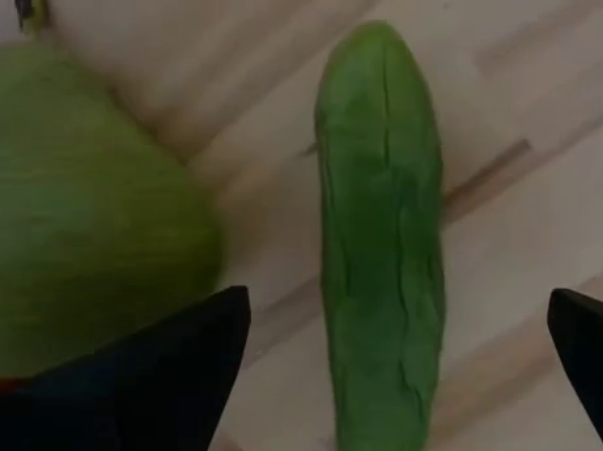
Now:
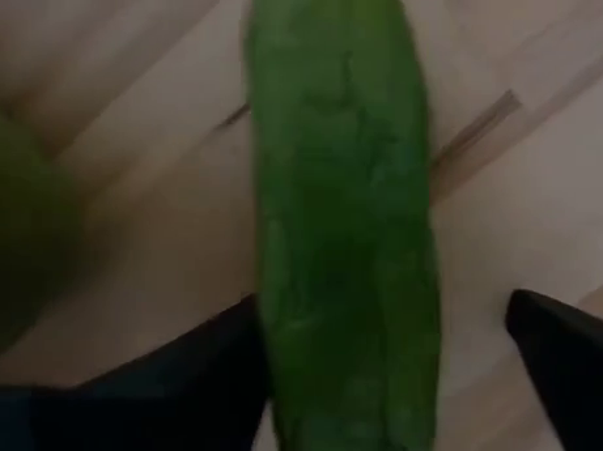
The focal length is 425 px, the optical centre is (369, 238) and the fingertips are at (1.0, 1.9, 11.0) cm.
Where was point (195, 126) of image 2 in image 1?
[285, 150]
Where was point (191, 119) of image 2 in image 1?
[283, 146]
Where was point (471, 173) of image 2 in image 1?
[490, 196]
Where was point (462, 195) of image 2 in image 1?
[480, 213]
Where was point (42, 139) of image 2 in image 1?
[179, 151]
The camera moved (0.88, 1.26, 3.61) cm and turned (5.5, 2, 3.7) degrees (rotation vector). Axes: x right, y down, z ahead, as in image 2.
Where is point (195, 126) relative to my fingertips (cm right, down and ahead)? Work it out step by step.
In image 1: (285, 150)
Lens distortion: small
Corrected for the turn = (285, 150) rotated by (-5.5, -2, -3.7) degrees = (267, 197)
Parallax in x = 267 − 195 = 72 px
Pixels from centre = 267 − 369 = -102 px
Depth = (focal length × move right − pixels from centre × move ahead) ÷ parallax = (425 × 0.88 − (-102) × 3.61) ÷ 72 = (374 − (-368.22)) ÷ 72 = 742.22 ÷ 72 = 10.3 cm
Right of the camera = (x − centre x) × depth ÷ focal length = (195 − 369) × 10.3 ÷ 425 = -4.2 cm
Down from the camera = (y − centre y) × depth ÷ focal length = (126 − 238) × 10.3 ÷ 425 = -2.7 cm
From the fingertips = (right, down, depth) − fingertips = (-4.2, -2.7, 10.3) − (1.0, 1.9, 11.0) = (-5.2, -4.6, -0.7) cm
If I closed now, would that point be between the fingertips? no
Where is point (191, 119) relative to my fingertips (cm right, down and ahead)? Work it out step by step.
In image 1: (283, 146)
Lens distortion: small
Corrected for the turn = (283, 146) rotated by (-5.5, -2, -3.7) degrees = (264, 194)
Parallax in y = 194 − 119 = 75 px
Pixels from centre = 194 − 238 = -44 px
Depth = (focal length × move down − pixels from centre × move ahead) ÷ parallax = (425 × 1.26 − (-44) × 3.61) ÷ 75 = (535.5 − (-158.84)) ÷ 75 = 694.34 ÷ 75 = 9.3 cm
Right of the camera = (x − centre x) × depth ÷ focal length = (191 − 369) × 9.3 ÷ 425 = -3.9 cm
Down from the camera = (y − centre y) × depth ÷ focal length = (119 − 238) × 9.3 ÷ 425 = -2.6 cm
From the fingertips = (right, down, depth) − fingertips = (-3.9, -2.6, 9.3) − (1.0, 1.9, 11.0) = (-4.9, -4.5, -1.7) cm
If I closed now, would that point be between the fingertips? no
